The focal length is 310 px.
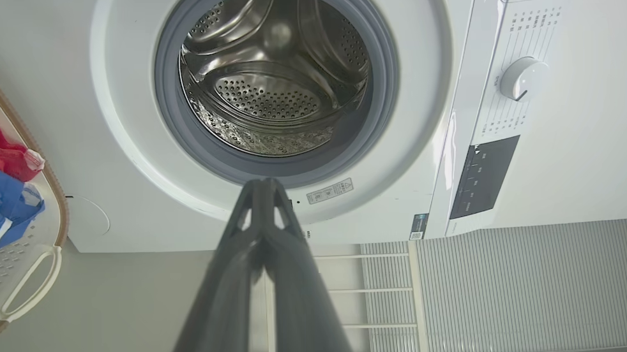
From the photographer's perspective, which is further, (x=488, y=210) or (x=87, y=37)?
(x=488, y=210)

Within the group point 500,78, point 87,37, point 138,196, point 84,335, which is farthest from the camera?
point 84,335

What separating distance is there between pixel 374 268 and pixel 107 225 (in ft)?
6.126

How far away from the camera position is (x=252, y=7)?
2.310ft

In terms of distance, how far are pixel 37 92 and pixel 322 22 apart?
1.851 feet

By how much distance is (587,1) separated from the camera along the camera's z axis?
1.358 ft

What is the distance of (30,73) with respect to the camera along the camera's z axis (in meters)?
0.381

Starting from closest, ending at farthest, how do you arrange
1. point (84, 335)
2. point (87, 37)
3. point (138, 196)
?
point (87, 37), point (138, 196), point (84, 335)

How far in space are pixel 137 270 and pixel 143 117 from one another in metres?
0.623

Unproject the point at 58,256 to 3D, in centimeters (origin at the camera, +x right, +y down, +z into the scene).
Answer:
(-37.3, 12.0, 41.2)

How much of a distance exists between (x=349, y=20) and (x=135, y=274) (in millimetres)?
880

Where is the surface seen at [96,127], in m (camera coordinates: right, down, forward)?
(-0.332, -0.074, 0.437)

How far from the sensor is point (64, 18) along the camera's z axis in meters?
0.345

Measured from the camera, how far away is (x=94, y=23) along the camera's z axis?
355mm

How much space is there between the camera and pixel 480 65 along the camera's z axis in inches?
16.94

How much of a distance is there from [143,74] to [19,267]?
0.324 m

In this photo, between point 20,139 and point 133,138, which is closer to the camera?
point 20,139

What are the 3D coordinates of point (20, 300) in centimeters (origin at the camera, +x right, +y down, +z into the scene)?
(-37.7, 16.3, 35.2)

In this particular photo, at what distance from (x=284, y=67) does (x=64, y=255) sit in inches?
26.56

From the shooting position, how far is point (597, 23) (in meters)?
0.435

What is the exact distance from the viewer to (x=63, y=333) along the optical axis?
1.919 feet

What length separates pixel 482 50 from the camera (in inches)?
16.45

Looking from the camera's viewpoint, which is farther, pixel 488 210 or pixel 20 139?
pixel 488 210
